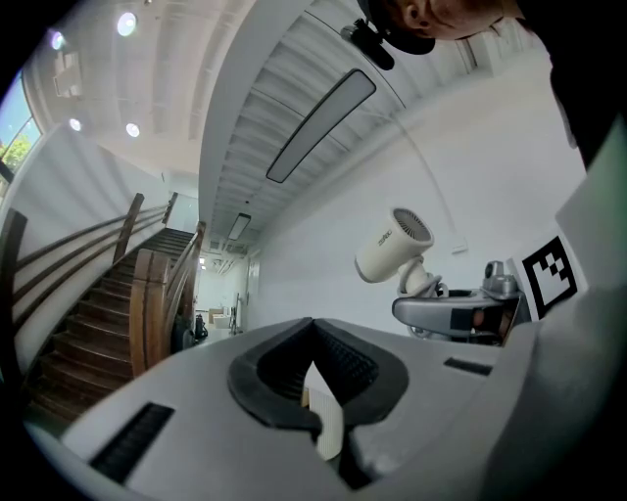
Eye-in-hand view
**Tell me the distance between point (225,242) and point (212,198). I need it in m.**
2.29 m.

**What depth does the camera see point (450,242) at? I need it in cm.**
65 cm.

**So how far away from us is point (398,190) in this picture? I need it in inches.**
37 in.

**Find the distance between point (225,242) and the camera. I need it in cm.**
397 cm.

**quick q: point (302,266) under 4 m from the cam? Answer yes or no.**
Yes.

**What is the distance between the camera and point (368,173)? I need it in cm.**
120 cm.

